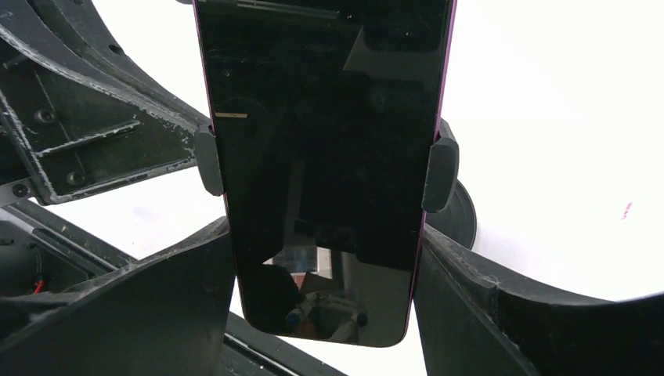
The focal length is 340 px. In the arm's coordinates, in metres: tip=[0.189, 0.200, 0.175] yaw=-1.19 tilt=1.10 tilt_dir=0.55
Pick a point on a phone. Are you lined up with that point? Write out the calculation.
Phone: pixel (326, 68)
Going straight down, the gripper lands at: (323, 227)
Gap right in the image ≈ 0.021 m
Gap up in the image ≈ 0.039 m
Image right, in the arm's axes = (cos(yaw), sin(yaw)) = (cos(-1.19), sin(-1.19)) = (0.372, -0.928)
Image up, in the arm's axes = (-sin(yaw), cos(yaw)) = (0.928, 0.372)
Move = gap right · image right + gap up · image up = 0.021 · (0.372, -0.928) + 0.039 · (0.928, 0.372) = (0.044, -0.005) m
Target = tip + move = (0.189, 0.200) + (0.044, -0.005) = (0.233, 0.195) m
Distance to move = √(0.044² + (-0.005)²) = 0.044 m
Lined up (within 0.02 m)? 0.044 ≥ 0.02, so no
